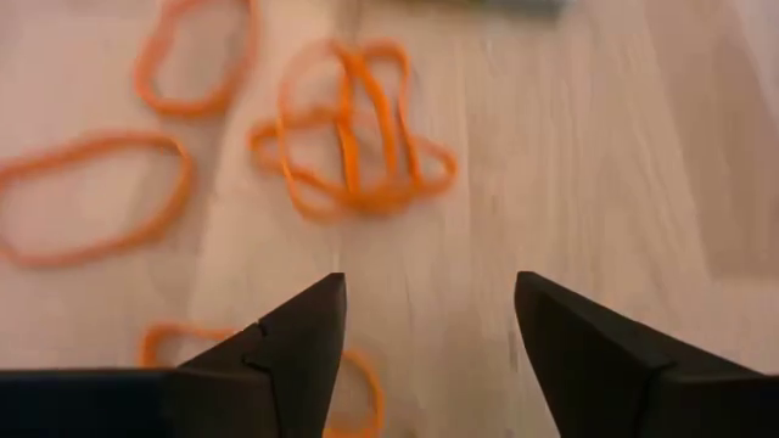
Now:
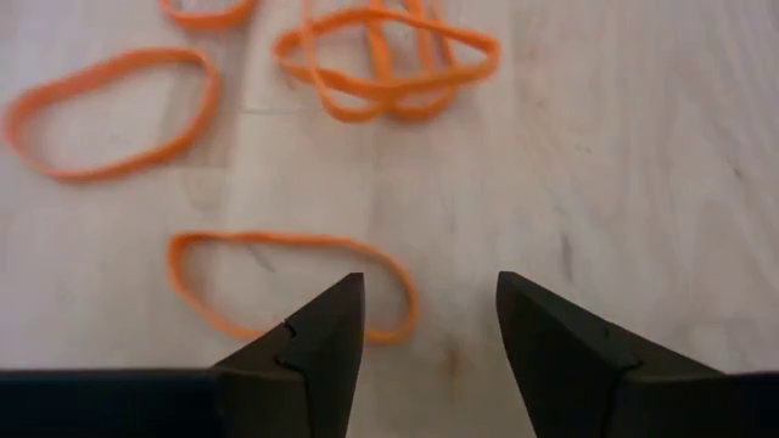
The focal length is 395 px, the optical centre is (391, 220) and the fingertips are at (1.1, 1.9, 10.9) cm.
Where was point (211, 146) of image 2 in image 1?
[181, 236]
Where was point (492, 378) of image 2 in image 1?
out of view
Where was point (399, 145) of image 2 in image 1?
[364, 239]
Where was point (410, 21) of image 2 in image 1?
[380, 127]
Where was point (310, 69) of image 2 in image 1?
[284, 166]
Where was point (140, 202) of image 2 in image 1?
[105, 290]
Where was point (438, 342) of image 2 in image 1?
[397, 425]
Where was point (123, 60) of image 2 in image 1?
[96, 142]
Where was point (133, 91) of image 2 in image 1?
[103, 175]
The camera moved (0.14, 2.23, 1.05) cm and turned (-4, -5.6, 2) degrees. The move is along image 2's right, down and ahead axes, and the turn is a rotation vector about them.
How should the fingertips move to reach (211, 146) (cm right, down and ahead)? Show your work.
Match in image 1: (181, 236)
Lens distortion: small
Corrected for the turn = (181, 236) rotated by (4, 5.6, -2) degrees = (229, 215)
Shift in y = 215 - 146 = 69 px
Pixels from centre = 215 - 220 = -5 px
Depth = (focal length * move down - pixels from centre * move ahead) / shift = (395 * 2.23 - (-5) * 1.05) / 69 = (880.85 - (-5.25)) / 69 = 886.1 / 69 = 12.8 cm
Right of the camera = (x - centre x) * depth / focal length = (211 - 391) * 12.8 / 395 = -5.8 cm
Down from the camera = (y - centre y) * depth / focal length = (146 - 220) * 12.8 / 395 = -2.4 cm
From the fingertips = (right, down, depth) - fingertips = (-5.8, -2.4, 12.8) - (1.1, 1.9, 10.9) = (-6.9, -4.3, 1.9) cm
Would the fingertips close on that exact spot? no
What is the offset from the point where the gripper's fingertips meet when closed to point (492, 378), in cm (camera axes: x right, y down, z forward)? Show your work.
Match in image 1: out of view, so can't triangulate
Depth by eye: about 11.1 cm
Right of the camera = (x - centre x) * depth / focal length = (492 - 391) * 11.1 / 395 = 2.8 cm
Down from the camera = (y - centre y) * depth / focal length = (378 - 220) * 11.1 / 395 = 4.4 cm
From the fingertips = (right, down, depth) - fingertips = (2.8, 4.4, 11.1) - (1.1, 1.9, 10.9) = (1.7, 2.5, 0.2) cm
Would the fingertips close on that exact spot? no
